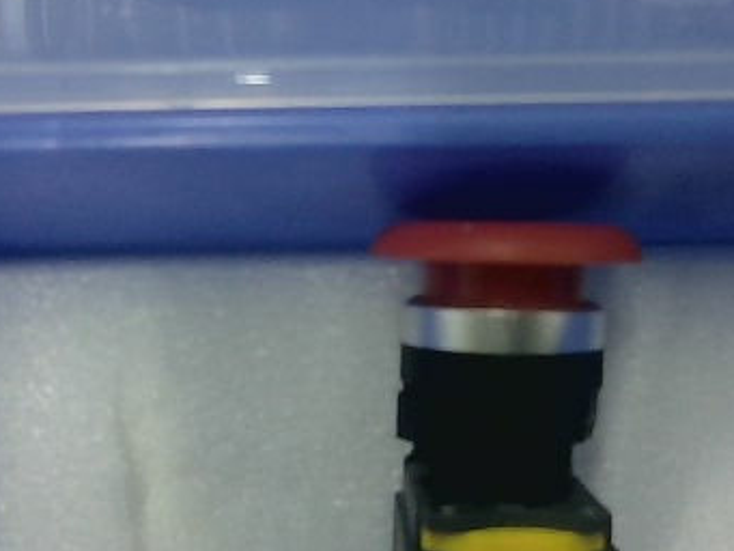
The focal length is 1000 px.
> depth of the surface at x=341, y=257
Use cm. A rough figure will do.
~16 cm.
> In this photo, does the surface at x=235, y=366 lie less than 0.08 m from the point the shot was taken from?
No.
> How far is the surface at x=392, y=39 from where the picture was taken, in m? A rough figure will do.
~0.13 m.
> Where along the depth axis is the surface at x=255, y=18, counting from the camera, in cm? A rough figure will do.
~13 cm.
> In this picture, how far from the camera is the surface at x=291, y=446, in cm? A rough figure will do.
~17 cm.
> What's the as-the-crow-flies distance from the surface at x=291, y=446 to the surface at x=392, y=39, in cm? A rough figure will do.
~7 cm.
